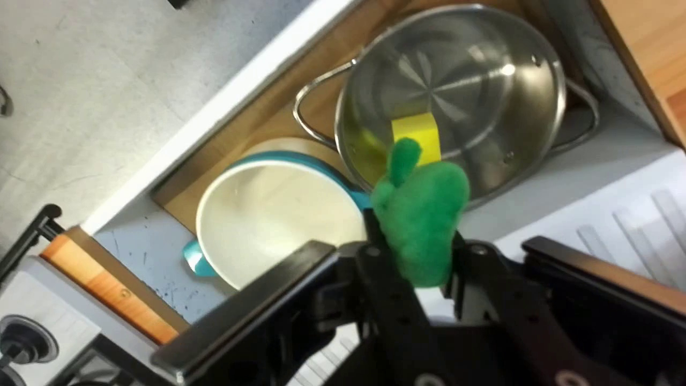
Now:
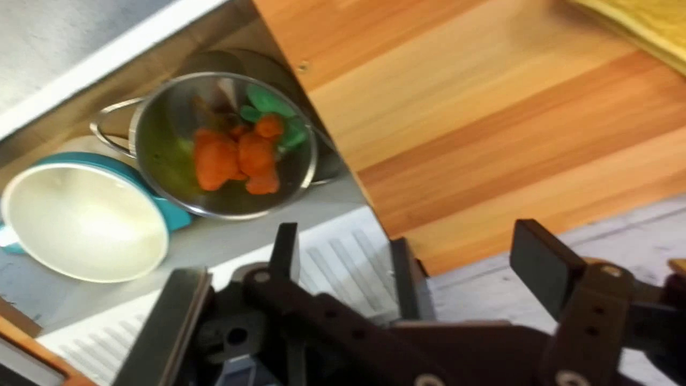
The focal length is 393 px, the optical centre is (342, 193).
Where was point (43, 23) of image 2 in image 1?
[184, 87]
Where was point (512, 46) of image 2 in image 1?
out of view
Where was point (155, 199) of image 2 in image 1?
[351, 193]
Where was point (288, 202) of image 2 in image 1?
[518, 180]
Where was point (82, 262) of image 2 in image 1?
hidden
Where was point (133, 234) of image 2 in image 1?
hidden
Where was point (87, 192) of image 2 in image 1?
[262, 209]
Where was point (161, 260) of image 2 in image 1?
hidden
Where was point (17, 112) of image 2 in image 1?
[217, 103]
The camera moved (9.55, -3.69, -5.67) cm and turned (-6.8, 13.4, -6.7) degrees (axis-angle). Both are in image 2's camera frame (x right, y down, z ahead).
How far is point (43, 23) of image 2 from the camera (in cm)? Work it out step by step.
Match in image 1: (184, 87)
Lens distortion: small
Without the rotation = (184, 87) rotated by (6.8, -13.4, 6.7) degrees = (73, -11)
Shift in y = -11 - 23 = -34 px
Pixels from centre = -11 - 193 = -204 px
Depth = (focal length · move down - pixels from centre · move ahead) / shift = (393 · (-3.69) - (-204) · (-5.67)) / (-34) = (-1450.17 - 1156.68) / (-34) = -2606.85 / (-34) = 76.7 cm
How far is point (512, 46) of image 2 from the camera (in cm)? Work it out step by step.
Match in image 1: out of view, so can't triangulate
Depth by eye ≈ 20.8 cm
